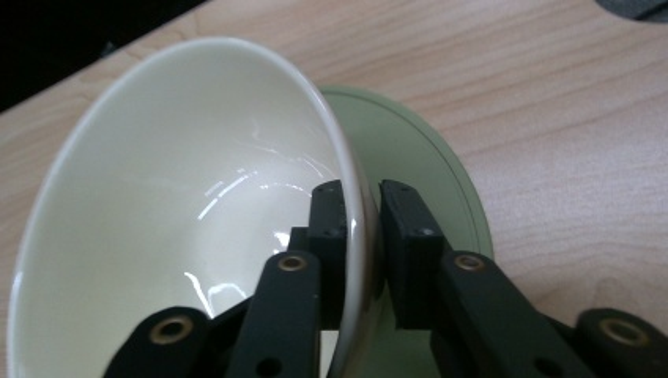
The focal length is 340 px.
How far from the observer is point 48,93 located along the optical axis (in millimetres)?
290

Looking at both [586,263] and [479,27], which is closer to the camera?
[586,263]

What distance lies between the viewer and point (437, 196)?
0.399 ft

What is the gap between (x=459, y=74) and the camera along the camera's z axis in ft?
0.434

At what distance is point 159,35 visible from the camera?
232mm

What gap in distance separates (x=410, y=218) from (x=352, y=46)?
10.8 cm

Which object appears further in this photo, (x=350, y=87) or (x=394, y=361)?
(x=350, y=87)

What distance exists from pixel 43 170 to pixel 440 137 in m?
0.299

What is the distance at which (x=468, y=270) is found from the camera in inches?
2.62

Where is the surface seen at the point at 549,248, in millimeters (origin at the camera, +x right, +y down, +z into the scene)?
(68, 19, 107)

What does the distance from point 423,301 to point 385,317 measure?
45 mm

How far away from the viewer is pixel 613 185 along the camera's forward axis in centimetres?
10.3

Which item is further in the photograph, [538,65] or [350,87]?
[350,87]

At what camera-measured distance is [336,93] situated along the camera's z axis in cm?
15.0

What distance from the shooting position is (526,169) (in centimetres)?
11.5

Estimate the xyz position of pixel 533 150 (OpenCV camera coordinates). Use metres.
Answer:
(0.068, -0.013, 0.115)

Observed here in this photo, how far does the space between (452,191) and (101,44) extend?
150.3 centimetres

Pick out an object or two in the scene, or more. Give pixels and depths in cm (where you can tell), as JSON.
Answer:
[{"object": "bowl", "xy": [181, 196]}, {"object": "saucer", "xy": [418, 148], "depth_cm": 12.8}]
